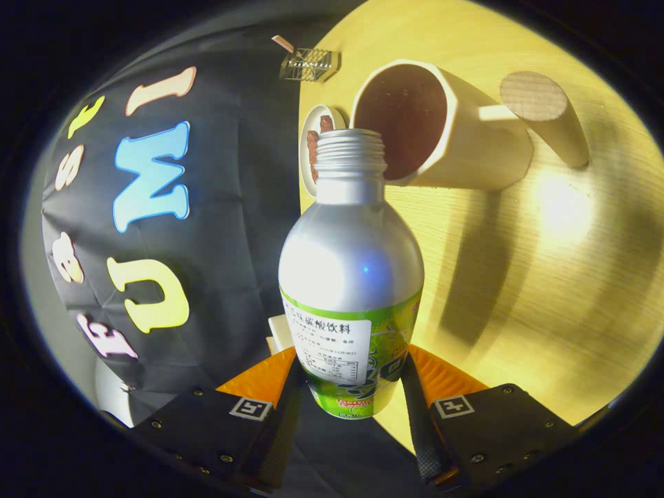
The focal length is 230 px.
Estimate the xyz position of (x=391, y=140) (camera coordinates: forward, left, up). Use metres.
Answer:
(0.135, -0.039, 0.086)

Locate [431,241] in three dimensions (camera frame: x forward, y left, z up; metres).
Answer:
(0.229, -0.108, 0.010)

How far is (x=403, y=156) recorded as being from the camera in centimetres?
13.5

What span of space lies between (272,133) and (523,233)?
0.664 meters

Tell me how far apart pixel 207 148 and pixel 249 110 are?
17.8cm

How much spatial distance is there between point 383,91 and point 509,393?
0.662 feet

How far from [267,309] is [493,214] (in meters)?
0.689

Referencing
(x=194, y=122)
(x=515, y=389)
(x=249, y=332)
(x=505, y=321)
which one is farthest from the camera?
(x=249, y=332)

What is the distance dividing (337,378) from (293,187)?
621mm

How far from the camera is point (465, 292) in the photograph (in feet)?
0.648

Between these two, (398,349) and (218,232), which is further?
(218,232)

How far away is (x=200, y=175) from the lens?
53.5 centimetres

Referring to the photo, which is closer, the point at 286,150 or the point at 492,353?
the point at 492,353

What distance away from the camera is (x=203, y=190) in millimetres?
549

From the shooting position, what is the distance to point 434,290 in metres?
0.235

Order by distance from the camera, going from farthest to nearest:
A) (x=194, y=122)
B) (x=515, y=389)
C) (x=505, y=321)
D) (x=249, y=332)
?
(x=249, y=332), (x=194, y=122), (x=505, y=321), (x=515, y=389)

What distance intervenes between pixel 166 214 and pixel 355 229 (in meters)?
0.672

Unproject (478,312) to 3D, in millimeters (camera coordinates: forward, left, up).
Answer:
(185, -146, -73)

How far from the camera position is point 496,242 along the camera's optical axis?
0.162 meters

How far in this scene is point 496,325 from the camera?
0.544 feet

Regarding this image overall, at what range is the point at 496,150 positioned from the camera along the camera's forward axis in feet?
0.289

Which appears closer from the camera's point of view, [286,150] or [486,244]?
[486,244]

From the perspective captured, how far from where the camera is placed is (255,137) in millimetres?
560
